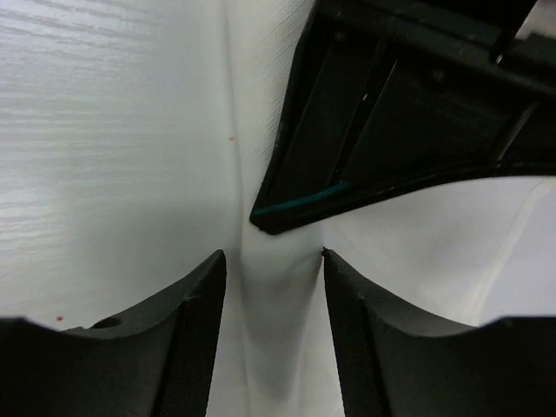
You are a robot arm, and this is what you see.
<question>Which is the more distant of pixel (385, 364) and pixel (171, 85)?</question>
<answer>Pixel (171, 85).</answer>
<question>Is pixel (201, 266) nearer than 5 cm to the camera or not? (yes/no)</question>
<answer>No.</answer>
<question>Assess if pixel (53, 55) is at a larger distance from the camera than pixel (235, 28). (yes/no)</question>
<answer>No.</answer>
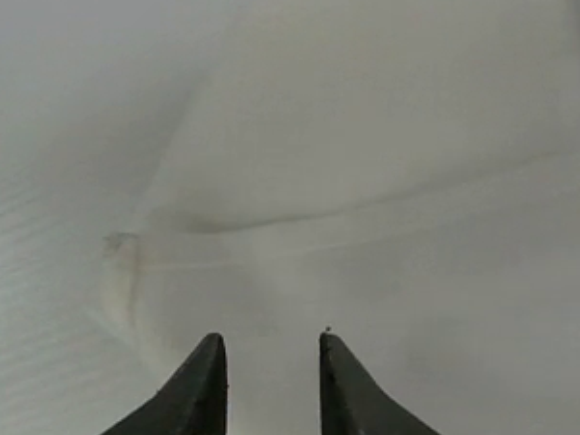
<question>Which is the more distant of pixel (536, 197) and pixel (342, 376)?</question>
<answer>Pixel (536, 197).</answer>
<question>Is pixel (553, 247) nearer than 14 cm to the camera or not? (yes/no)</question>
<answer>No.</answer>
